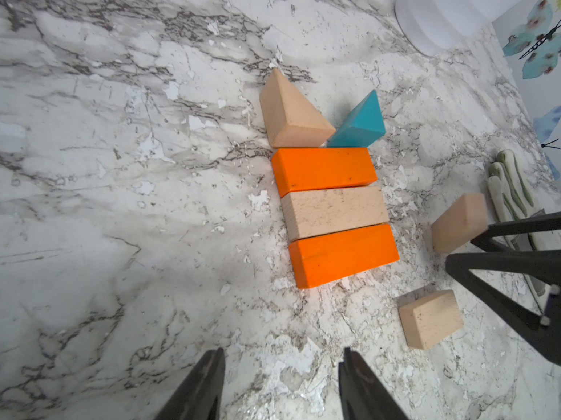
Q: Should the gripper go up or down in the onboard camera view so it's aimed squarely at the teal triangle at [362, 129]? Answer in a sentence.
A: For the fingers to point right at the teal triangle at [362, 129], the wrist-cam view says move up.
Q: Could you say whether the orange bar at [328, 257] or the tan triangle at [296, 124] is closer to the end effector tips? Answer in a sentence.
A: From the fingertips, the nearer of the orange bar at [328, 257] and the tan triangle at [296, 124] is the orange bar.
Q: In which direction and by how much should the end effector translate sideways to align with the teal triangle at [362, 129]? Answer in a sentence.
A: The side offset from the fingertips to the teal triangle at [362, 129] works out to 6.4 centimeters to the right.
Q: fingertips to the teal triangle at [362, 129], forward component along the gripper's axis only? Answer in a sentence.
A: Along where the gripper points, the separation between its tips and the teal triangle at [362, 129] is 13.4 centimeters.
